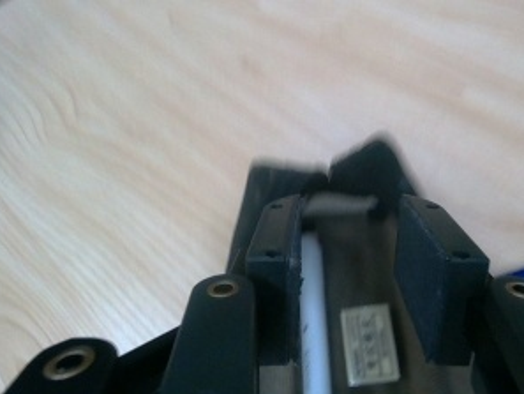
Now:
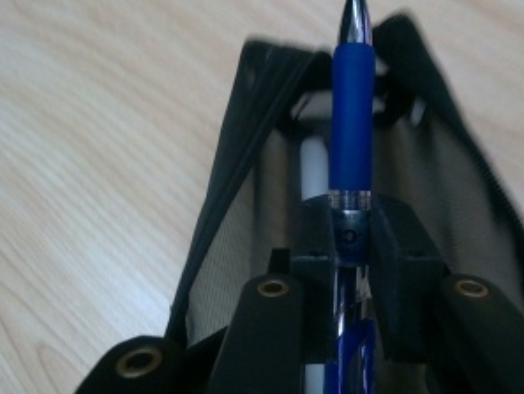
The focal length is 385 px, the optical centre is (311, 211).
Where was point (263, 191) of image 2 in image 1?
hidden
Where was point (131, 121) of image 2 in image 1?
[156, 219]
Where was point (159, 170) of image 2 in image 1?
[179, 263]
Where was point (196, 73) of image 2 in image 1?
[213, 176]
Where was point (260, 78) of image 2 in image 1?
[264, 195]
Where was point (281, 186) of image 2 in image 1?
hidden
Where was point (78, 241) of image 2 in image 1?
[105, 330]
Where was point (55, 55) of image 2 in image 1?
[94, 164]
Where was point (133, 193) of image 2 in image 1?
[156, 285]
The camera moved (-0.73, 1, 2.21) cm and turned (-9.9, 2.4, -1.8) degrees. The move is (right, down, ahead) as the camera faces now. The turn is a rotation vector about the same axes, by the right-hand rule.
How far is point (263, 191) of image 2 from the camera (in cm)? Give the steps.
Same point in image 1: hidden, so can't triangulate
Estimated depth ≈ 17.9 cm
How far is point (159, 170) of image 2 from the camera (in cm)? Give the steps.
Same point in image 1: (179, 263)
Lens distortion: small
Corrected for the turn = (179, 263) rotated by (9.9, -2.4, 1.8) degrees = (161, 192)
Parallax in y = 192 − 170 = 22 px
Pixels from centre = 192 − 211 = -19 px
Depth = (focal length × move down − pixels from centre × move ahead) / parallax = (385 × 1 − (-19) × 2.21) / 22 = (385 − (-41.99)) / 22 = 426.99 / 22 = 19.4 cm
